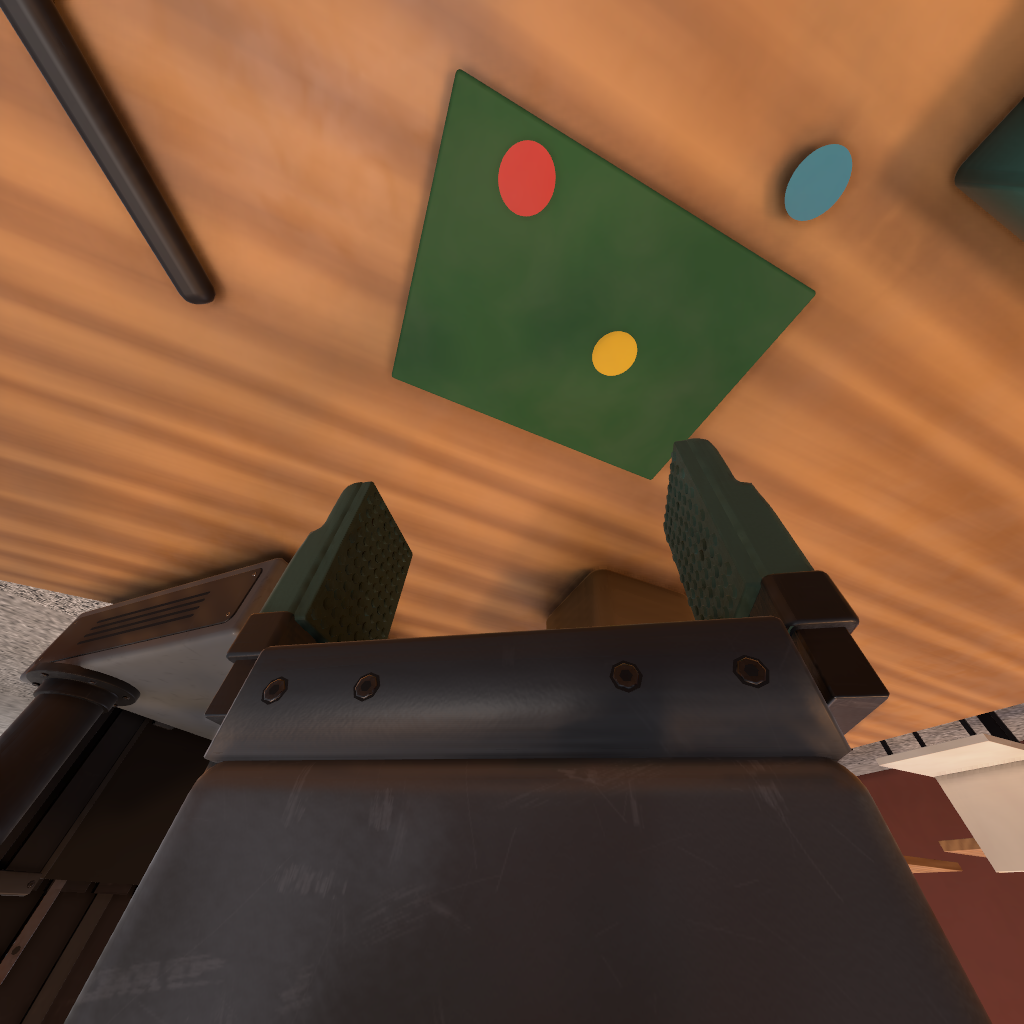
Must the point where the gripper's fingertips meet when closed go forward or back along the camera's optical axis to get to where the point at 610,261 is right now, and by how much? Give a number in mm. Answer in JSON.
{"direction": "forward", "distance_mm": 62}

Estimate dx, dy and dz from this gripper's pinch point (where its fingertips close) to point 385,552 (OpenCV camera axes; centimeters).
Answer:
(-4.7, 1.6, -0.4)

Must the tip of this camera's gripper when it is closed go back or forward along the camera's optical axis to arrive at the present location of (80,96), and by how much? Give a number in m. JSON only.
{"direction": "forward", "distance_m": 0.025}

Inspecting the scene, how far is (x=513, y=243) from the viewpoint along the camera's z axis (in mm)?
190

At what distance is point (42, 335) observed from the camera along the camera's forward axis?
0.24 metres

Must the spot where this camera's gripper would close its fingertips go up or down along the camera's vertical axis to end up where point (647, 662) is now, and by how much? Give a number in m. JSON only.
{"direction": "down", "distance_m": 0.026}

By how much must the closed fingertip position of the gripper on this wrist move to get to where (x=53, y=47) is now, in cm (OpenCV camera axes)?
(-18.3, -17.9, 1.6)

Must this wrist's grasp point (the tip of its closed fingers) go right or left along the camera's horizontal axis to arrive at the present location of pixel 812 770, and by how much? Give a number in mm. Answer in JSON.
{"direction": "right", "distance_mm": 32}

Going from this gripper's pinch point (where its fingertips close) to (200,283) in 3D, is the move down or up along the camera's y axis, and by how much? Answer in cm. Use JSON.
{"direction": "up", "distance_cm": 12.1}

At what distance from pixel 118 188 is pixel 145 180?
0.01 m

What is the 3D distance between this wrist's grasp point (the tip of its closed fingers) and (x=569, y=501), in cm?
19.1

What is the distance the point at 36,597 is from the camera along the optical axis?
6.134ft

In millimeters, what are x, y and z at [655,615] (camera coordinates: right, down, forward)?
(134, 97, 355)

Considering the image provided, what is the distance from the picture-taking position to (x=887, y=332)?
0.22m

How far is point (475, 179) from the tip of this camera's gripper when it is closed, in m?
0.16

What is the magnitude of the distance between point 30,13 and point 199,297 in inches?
3.77

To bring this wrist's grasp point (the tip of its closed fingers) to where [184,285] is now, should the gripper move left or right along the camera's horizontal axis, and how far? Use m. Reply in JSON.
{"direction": "left", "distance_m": 0.179}

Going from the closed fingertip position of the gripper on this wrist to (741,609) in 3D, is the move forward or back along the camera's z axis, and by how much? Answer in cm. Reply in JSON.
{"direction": "back", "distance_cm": 5.3}

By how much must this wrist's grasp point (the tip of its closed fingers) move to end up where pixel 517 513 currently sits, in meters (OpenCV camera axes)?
(0.001, 0.004, 0.198)

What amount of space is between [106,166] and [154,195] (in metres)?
0.02
